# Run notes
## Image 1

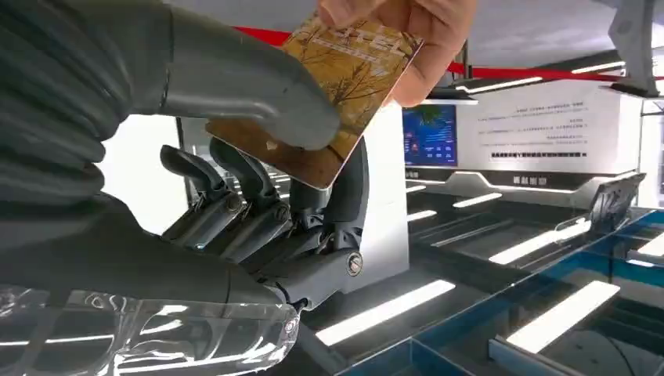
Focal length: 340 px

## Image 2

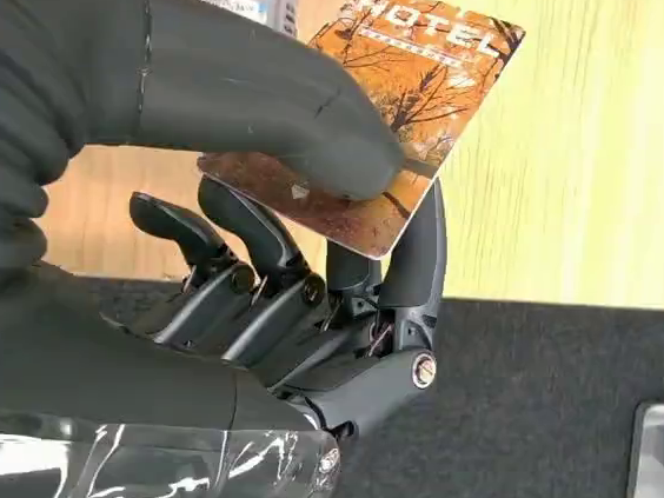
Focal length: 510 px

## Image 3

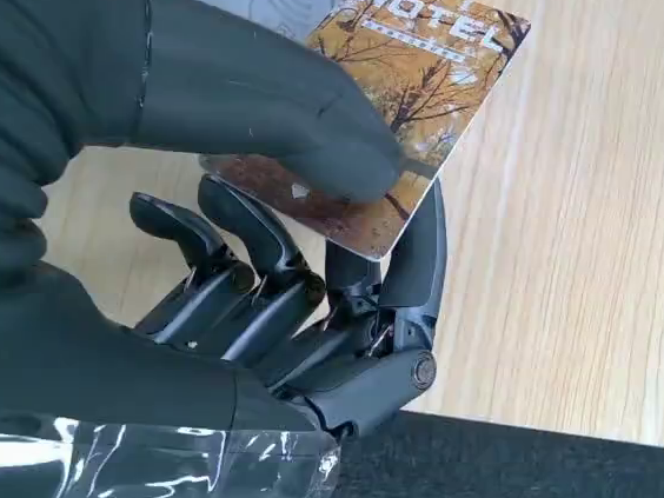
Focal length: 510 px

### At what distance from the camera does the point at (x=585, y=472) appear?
Its depth is about 110 centimetres.

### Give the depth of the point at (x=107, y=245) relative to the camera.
Roughly 20 centimetres.

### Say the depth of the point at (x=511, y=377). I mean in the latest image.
24 centimetres, roughly.

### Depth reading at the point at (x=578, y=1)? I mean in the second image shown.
About 26 centimetres from the camera.

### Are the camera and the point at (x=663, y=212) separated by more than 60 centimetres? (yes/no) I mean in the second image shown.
no

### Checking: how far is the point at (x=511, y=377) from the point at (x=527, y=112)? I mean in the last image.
Best guess: 13 centimetres.

